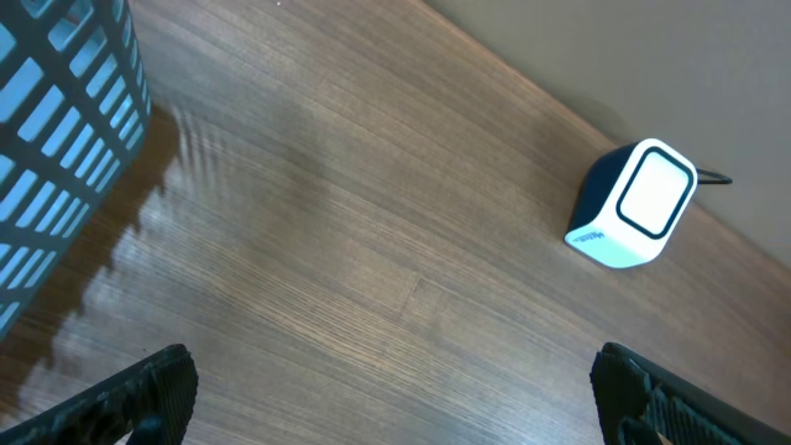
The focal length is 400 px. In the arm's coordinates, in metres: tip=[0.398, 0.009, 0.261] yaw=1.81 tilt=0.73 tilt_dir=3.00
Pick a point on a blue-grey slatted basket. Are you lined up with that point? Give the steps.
Blue-grey slatted basket: pixel (76, 100)
Where the gripper would land if lowered straight down: (294, 324)
Offset right in the image: about -0.128 m
Offset up in the image: about 0.114 m
Image right, in the arm's axes = (cos(yaw), sin(yaw)) = (cos(1.81), sin(1.81)) = (-0.237, 0.972)
Image up, in the arm's axes = (-sin(yaw), cos(yaw)) = (-0.972, -0.237)
Move = offset right * image right + offset up * image up = -0.128 * (-0.237, 0.972) + 0.114 * (-0.972, -0.237) = (-0.080, -0.151) m
Target = tip + move = (0.398, 0.009) + (-0.080, -0.151) = (0.318, -0.142) m
Length of the move = sqrt((-0.080)^2 + (-0.151)^2) = 0.171 m
Lined up (within 0.02 m)? 0.171 >= 0.02, so no
